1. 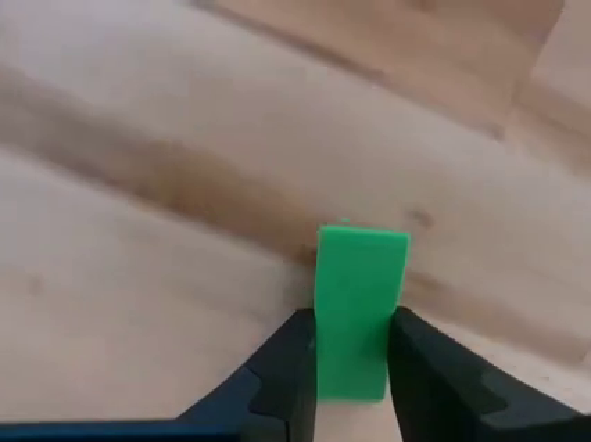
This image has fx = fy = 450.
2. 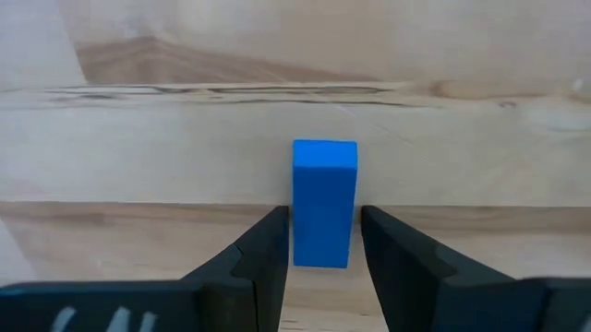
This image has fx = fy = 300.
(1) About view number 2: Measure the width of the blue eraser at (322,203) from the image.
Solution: 20 mm
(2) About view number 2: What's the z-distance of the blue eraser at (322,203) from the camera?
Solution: 98 mm
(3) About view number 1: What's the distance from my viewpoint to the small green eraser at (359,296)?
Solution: 99 mm
